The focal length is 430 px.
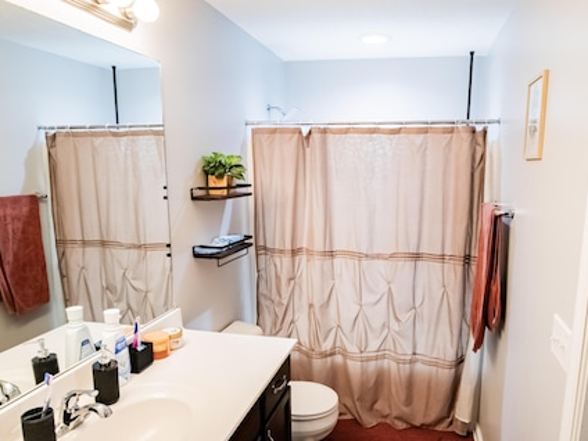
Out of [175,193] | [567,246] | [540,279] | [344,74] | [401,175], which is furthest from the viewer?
[344,74]

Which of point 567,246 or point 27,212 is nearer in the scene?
point 567,246

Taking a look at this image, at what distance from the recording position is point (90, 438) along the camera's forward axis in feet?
4.24

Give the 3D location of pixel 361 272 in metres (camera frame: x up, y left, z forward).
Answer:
(-0.33, -0.42, 2.63)

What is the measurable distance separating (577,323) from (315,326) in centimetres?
189

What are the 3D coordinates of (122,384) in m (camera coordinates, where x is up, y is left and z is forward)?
(-0.57, 0.59, 1.54)

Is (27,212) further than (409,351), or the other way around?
(409,351)

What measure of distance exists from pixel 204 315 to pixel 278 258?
2.07ft

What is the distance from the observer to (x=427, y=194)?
2.47 meters

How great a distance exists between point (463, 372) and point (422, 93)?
6.78 ft

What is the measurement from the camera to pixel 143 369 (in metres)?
1.65

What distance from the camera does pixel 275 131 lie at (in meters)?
2.71

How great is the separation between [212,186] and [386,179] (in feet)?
3.26

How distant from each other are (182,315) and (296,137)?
123 centimetres

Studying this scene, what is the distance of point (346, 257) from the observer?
264cm

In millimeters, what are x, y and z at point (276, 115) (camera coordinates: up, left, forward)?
(775, 114, 3336)

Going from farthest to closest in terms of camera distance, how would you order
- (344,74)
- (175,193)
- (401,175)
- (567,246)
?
(344,74) → (401,175) → (175,193) → (567,246)

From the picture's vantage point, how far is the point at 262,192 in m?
2.76

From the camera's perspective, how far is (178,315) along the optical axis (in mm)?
2062

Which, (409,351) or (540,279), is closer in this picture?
(540,279)

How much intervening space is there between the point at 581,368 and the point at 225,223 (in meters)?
1.96

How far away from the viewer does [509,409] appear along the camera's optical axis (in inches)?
67.8

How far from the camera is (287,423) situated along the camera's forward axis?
189 centimetres
